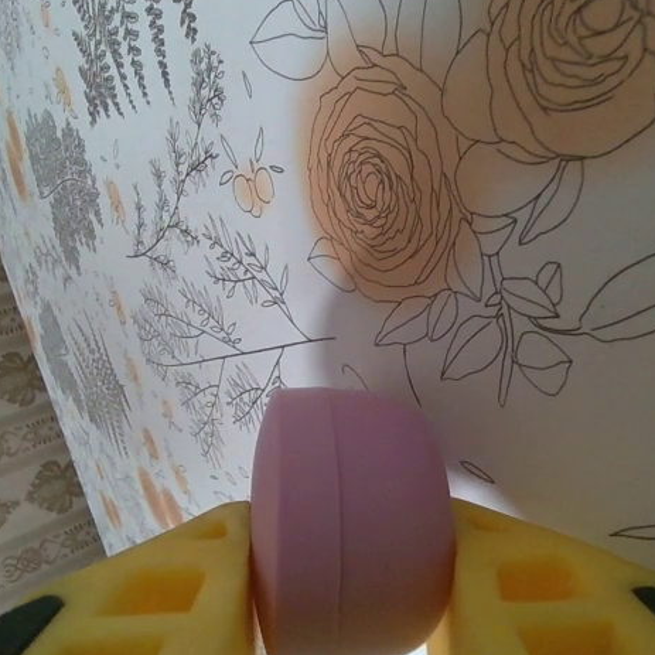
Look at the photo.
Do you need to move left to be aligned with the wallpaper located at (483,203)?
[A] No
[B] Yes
[A]

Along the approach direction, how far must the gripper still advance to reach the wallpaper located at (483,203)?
0.010m

